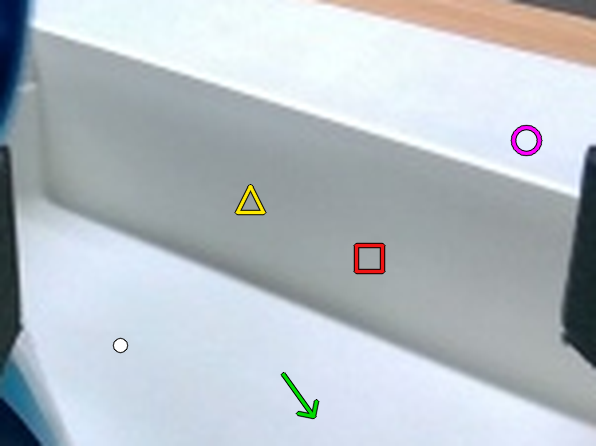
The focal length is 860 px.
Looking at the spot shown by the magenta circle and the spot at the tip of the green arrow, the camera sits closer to the spot at the tip of the green arrow.
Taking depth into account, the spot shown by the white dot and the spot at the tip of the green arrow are 73mm apart.
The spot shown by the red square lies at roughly 310mm from the camera.
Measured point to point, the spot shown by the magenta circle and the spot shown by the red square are 143mm apart.
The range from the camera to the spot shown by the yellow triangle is 319mm.
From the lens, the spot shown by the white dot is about 309mm away.
